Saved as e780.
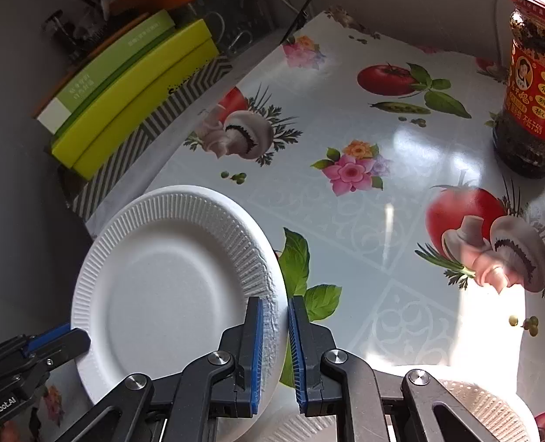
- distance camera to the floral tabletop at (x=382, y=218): 167 millimeters.
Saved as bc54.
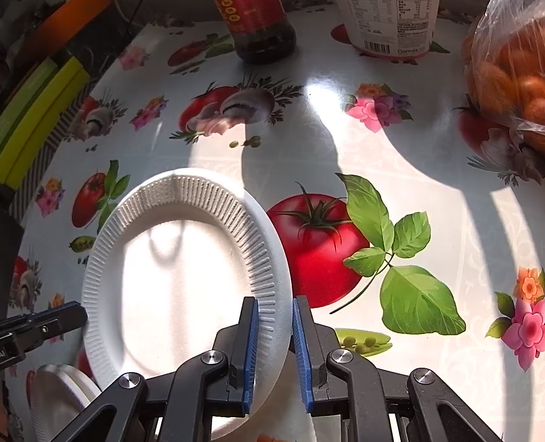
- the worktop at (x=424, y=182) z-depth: 142 millimeters.
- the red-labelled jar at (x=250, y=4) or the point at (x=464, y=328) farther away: The red-labelled jar at (x=250, y=4).
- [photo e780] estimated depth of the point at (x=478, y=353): 102 millimeters.
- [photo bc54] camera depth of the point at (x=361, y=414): 52 millimeters.
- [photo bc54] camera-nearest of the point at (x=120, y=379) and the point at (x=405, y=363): The point at (x=120, y=379).
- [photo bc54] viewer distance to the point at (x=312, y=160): 173 millimeters.
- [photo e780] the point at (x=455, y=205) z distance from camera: 151 millimeters.
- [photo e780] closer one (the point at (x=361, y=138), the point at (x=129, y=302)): The point at (x=129, y=302).
